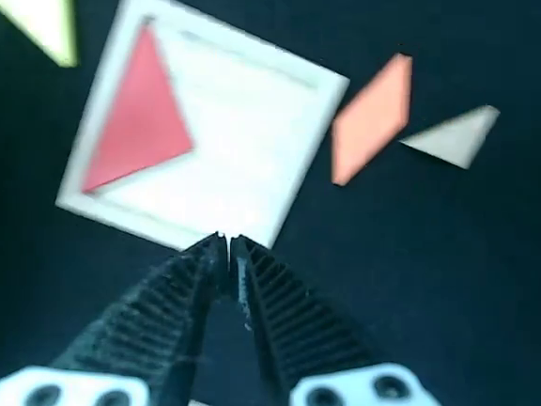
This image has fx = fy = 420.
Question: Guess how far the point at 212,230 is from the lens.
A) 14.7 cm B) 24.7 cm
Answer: B

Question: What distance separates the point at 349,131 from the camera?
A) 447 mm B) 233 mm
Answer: B

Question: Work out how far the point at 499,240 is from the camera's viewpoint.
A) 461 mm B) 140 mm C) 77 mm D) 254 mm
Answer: D

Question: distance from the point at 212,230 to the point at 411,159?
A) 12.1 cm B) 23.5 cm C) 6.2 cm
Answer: A

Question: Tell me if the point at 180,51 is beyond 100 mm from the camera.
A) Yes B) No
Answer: A

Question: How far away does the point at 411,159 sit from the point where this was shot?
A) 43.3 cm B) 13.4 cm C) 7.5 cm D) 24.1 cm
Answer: D

